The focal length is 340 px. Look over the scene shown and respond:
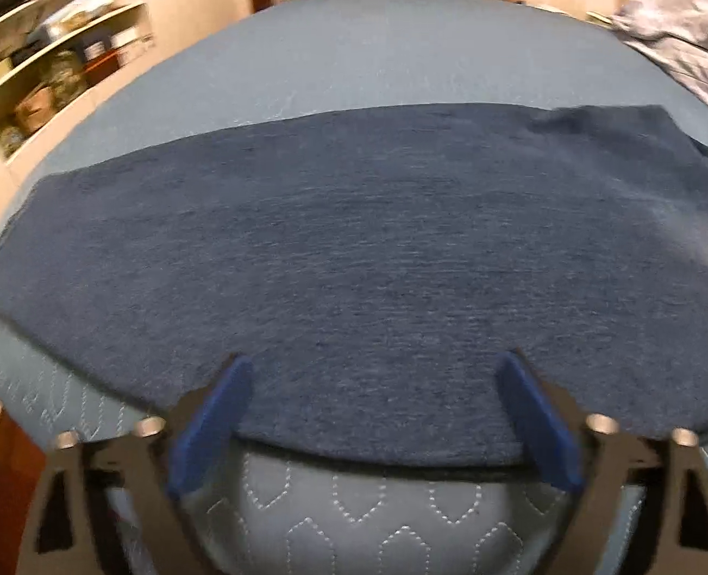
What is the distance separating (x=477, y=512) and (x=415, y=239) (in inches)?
4.63

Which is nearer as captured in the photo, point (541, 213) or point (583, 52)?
point (541, 213)

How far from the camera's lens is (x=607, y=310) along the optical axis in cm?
11.9

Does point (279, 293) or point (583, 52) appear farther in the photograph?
point (583, 52)

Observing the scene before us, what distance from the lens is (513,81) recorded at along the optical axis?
277mm

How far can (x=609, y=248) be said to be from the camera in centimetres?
13.7

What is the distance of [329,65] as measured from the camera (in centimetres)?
31.8

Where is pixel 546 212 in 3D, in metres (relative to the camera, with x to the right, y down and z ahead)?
(0.102, -0.039, 0.154)

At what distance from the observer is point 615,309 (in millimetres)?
118

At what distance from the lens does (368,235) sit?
0.154m

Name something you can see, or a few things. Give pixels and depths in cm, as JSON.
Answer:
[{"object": "blue quilted cover", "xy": [377, 507], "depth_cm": 9.6}]

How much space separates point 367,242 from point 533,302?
78mm

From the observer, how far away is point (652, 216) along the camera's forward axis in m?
0.147

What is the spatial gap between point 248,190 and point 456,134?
0.140 meters

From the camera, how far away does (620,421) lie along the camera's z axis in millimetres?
91

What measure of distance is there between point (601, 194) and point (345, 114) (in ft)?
0.620

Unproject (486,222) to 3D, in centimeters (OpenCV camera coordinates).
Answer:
(6.4, -3.1, 15.3)

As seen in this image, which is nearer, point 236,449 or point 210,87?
point 236,449
